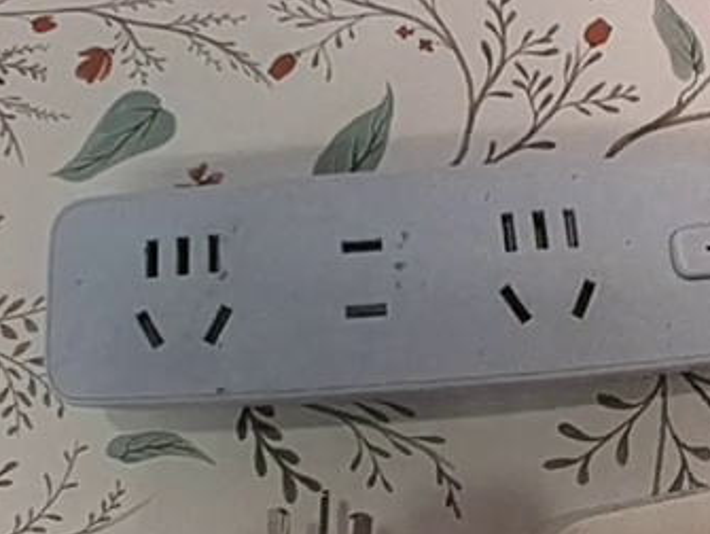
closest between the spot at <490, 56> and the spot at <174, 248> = spot at <174, 248>
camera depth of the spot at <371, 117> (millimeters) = 176
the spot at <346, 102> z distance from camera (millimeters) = 177
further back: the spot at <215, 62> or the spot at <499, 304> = spot at <215, 62>
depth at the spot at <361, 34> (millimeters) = 182
